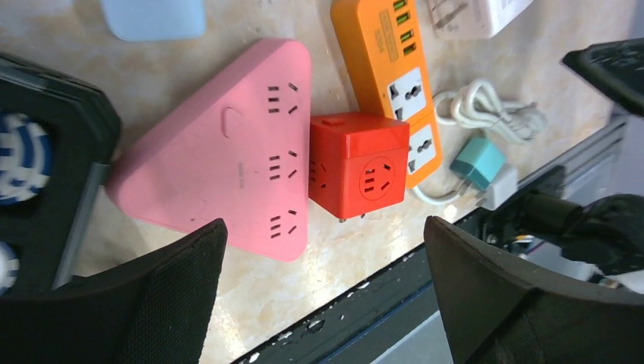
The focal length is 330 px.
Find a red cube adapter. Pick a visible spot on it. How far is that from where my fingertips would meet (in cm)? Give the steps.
Where the fingertips would meet: pixel (327, 224), depth: about 14.9 cm
Red cube adapter: pixel (358, 139), depth: about 20.3 cm
Ahead = object depth - fingertip depth = 20.3 - 14.9 = 5.4 cm
Right of the fingertips: about 1.9 cm
Down from the fingertips: about -4.5 cm
Straight-line distance = sqrt(ahead^2 + right^2 + down^2) = sqrt(5.4^2 + 1.9^2 + (-4.5)^2) = 7.3 cm
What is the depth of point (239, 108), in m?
0.179
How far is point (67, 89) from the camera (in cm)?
12.4
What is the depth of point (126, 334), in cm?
7.0
